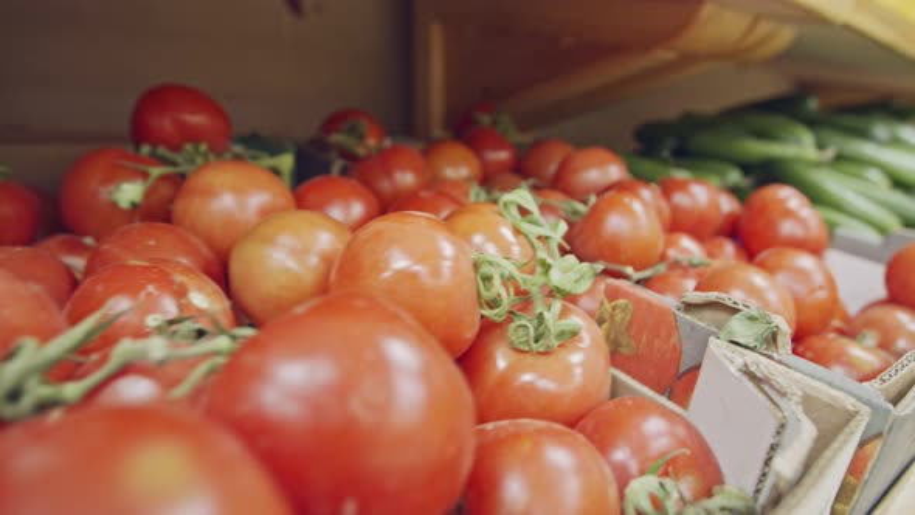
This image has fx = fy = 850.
the ripe red tomato at [538, 373] - width: 67 millimeters.
length (the tomato at [146, 298]): 67 millimeters.
